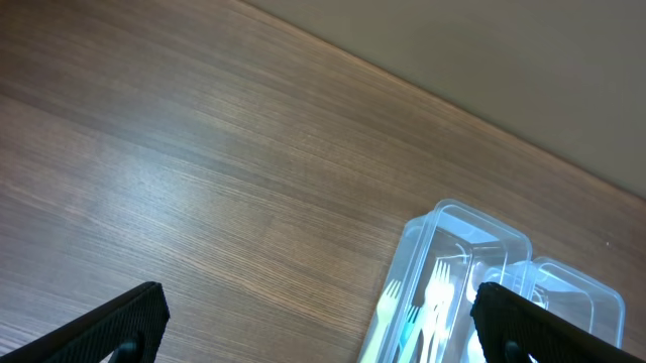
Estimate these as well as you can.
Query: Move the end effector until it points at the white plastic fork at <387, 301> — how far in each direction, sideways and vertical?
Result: right 8.4 centimeters / down 25.9 centimeters
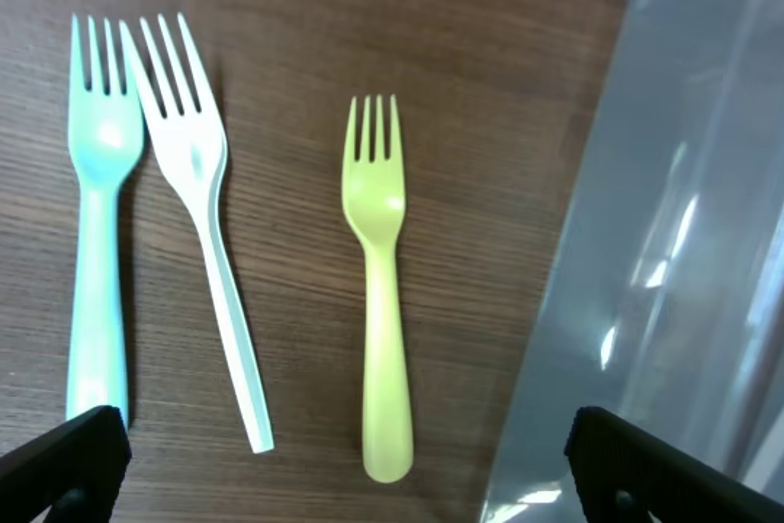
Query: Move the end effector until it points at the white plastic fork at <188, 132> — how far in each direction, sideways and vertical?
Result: left 6.1 centimeters / up 3.8 centimeters
